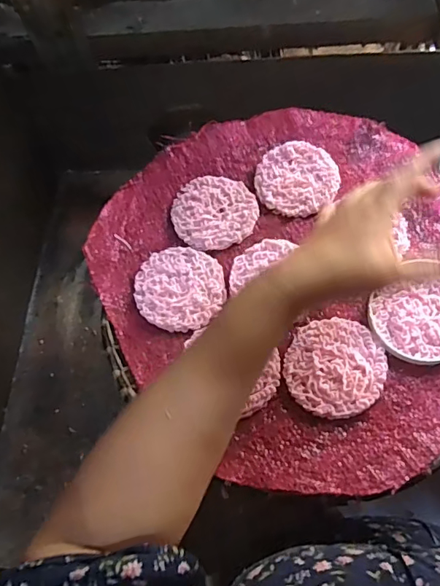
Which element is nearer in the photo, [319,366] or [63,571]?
[63,571]

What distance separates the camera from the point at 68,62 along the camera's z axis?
66.4 centimetres

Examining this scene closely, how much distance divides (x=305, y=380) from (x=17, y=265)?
46.0 cm

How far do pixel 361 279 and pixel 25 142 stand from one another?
22.51 inches

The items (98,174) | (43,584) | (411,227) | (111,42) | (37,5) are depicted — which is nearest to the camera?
(43,584)

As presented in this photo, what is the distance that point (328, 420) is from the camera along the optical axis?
1.223 feet

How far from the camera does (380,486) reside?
339 millimetres

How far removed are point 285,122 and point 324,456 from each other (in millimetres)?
316

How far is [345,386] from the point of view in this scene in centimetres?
37.1

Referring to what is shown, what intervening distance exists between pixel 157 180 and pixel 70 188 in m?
0.33

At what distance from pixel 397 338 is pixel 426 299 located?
42 mm

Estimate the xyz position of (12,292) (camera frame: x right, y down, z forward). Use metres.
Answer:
(-0.270, 0.000, 0.665)

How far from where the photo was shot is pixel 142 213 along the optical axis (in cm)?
47.4

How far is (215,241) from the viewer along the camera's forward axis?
450 mm

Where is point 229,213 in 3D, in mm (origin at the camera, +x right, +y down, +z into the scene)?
(10, -73, 461)

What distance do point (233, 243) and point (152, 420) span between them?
21.6 centimetres

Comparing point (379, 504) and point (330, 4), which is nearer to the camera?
point (379, 504)

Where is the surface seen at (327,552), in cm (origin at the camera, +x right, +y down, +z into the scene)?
(6.6, 15.8, 29.6)

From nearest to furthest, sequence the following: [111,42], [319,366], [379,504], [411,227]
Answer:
[319,366]
[411,227]
[379,504]
[111,42]

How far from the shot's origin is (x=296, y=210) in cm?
45.4

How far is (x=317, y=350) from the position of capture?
0.39 metres

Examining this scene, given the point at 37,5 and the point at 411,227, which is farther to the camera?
the point at 37,5

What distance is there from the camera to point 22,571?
241 mm
